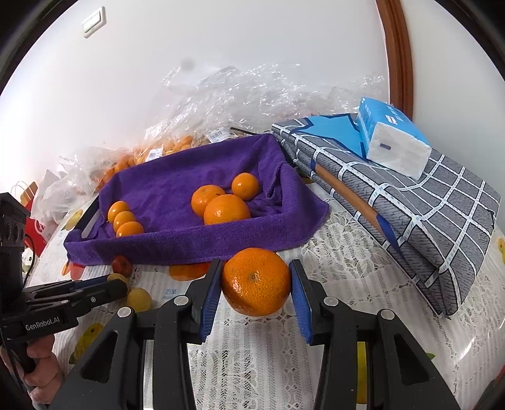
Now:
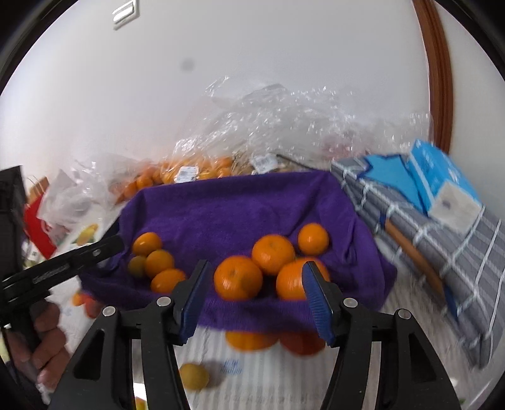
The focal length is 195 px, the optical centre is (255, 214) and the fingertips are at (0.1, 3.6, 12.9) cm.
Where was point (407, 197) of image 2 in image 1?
[345, 145]
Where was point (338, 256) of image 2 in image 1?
[266, 196]
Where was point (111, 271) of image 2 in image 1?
[92, 238]
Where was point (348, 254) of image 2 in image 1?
[273, 193]
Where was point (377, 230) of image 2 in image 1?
[312, 177]
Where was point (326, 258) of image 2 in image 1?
[256, 199]
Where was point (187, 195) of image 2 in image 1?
[153, 171]
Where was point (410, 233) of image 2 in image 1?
[335, 169]
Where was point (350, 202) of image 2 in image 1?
[286, 155]
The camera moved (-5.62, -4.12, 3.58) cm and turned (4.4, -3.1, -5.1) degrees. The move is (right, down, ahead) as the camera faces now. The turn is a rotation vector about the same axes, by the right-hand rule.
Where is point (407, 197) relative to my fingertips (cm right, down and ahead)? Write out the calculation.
Same point in image 1: (345, 145)
Lens distortion: too large to triangulate
Depth ≈ 19.6 cm
Right of the camera ≈ 19.7 cm
Down from the camera ≈ -2.3 cm
Offset = (right, down, depth) − fingertips = (19.7, -2.3, 19.6) − (0.1, 3.6, 12.9) = (19.6, -5.9, 6.7) cm
Between the fingers? no
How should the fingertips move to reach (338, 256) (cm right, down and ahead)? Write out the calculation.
Same point in image 1: (266, 196)
Lens distortion: too large to triangulate
Depth ≈ 17.1 cm
Right of the camera ≈ 7.9 cm
Down from the camera ≈ 4.0 cm
Offset = (right, down, depth) − fingertips = (7.9, 4.0, 17.1) − (0.1, 3.6, 12.9) = (7.8, 0.4, 4.2) cm
Between the fingers? no
